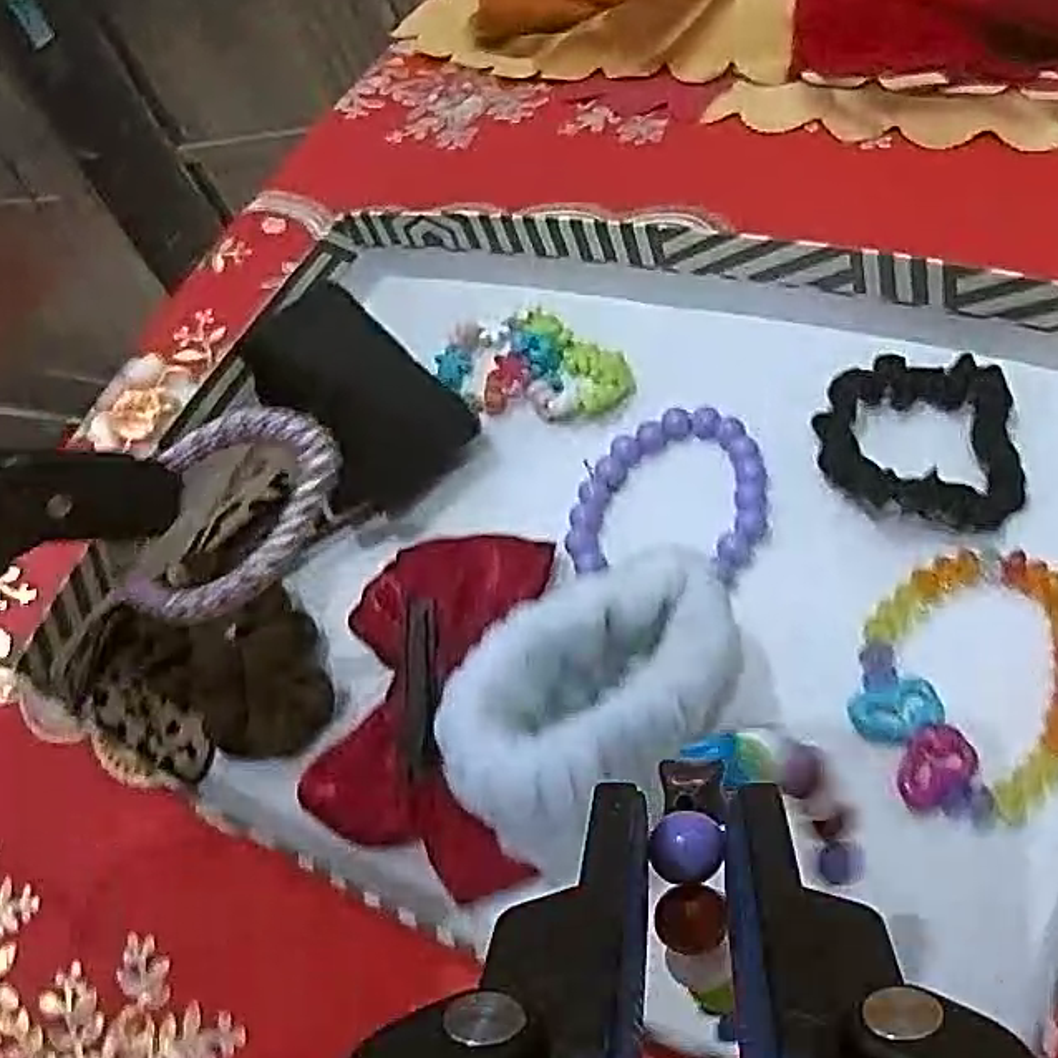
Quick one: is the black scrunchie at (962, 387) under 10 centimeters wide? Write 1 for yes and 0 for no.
1
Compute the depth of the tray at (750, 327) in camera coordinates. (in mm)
It's 345 millimeters away.
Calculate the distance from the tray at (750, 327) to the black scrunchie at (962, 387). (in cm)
Around 8.1 centimeters.
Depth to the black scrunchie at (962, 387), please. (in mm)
300 millimeters or so.
